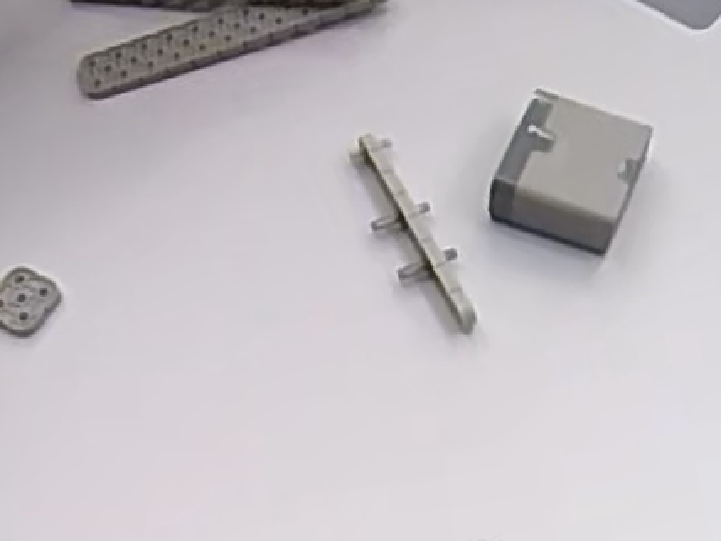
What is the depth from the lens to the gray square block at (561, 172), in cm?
48.1
